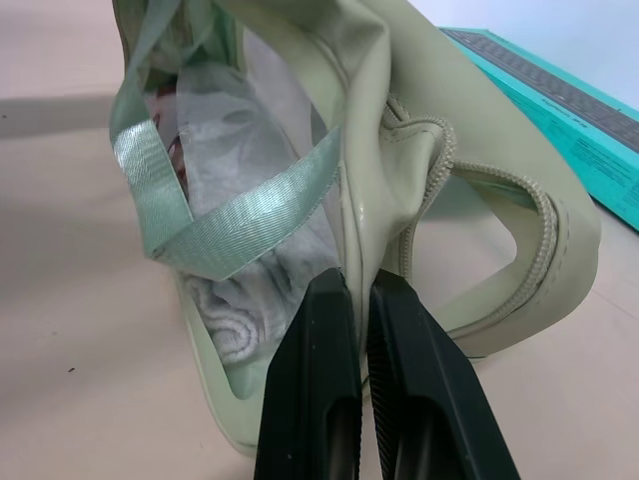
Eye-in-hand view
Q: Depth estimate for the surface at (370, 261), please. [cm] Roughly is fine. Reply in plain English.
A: The surface at (370, 261) sits 8cm from the camera.
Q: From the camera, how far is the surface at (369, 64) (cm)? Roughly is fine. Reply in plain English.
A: The distance from the camera to the surface at (369, 64) is 11cm.
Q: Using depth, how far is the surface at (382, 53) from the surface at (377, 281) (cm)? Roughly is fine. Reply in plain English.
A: In the real scene, the surface at (382, 53) and the surface at (377, 281) are separated by 7cm, point to point.
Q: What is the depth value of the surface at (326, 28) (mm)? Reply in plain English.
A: The surface at (326, 28) is at a depth of 122mm.
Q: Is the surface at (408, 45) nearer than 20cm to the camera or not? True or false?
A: true
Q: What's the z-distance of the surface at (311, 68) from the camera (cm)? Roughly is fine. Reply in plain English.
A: Relative to the camera, the surface at (311, 68) sits at a depth of 13cm.
